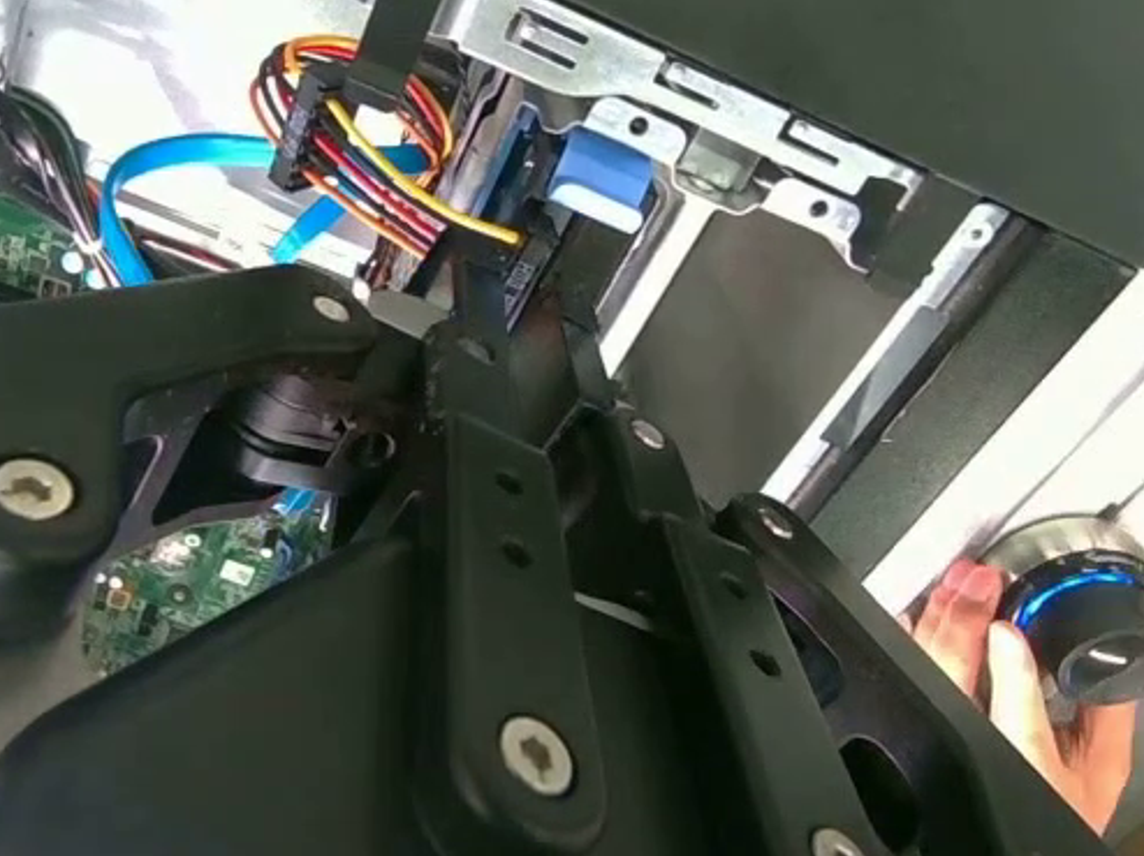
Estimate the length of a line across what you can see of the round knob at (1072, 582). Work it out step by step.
True size ≈ 7.7 cm
Edges: (1049, 517), (1116, 704)
Size in the image = √((1116 − 1049)² + (704 − 517)²) = 199 px
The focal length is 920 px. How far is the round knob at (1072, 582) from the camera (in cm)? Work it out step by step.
Distance = focal length × true size ÷ size in the image = 920 × 7.7 ÷ 199 = 35.6 cm
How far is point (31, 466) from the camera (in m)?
0.07
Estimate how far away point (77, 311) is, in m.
0.09
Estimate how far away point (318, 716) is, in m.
0.07
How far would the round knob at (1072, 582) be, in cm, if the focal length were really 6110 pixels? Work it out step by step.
Distance = focal length × true size ÷ size in the image = 6110 × 7.7 ÷ 199 = 236.4 cm
